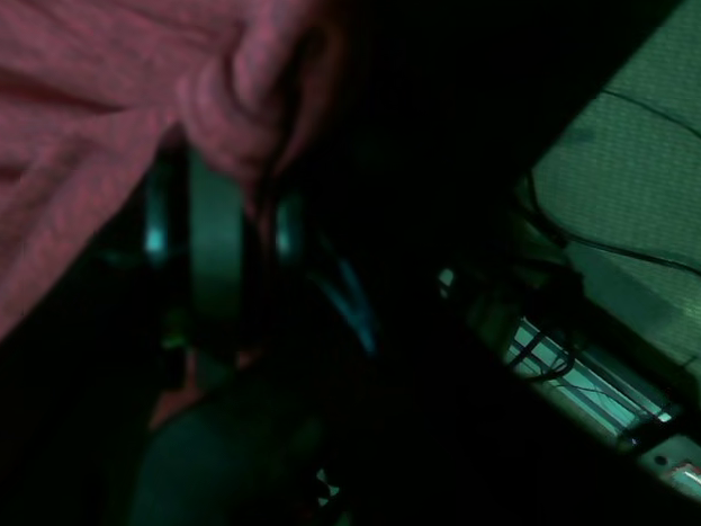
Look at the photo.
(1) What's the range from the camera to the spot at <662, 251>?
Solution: 837 mm
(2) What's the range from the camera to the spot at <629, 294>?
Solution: 867 mm
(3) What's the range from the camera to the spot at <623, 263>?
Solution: 857 mm
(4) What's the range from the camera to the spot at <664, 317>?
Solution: 861 mm
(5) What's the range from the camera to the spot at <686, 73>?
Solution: 762 mm
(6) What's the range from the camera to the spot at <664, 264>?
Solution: 841 mm
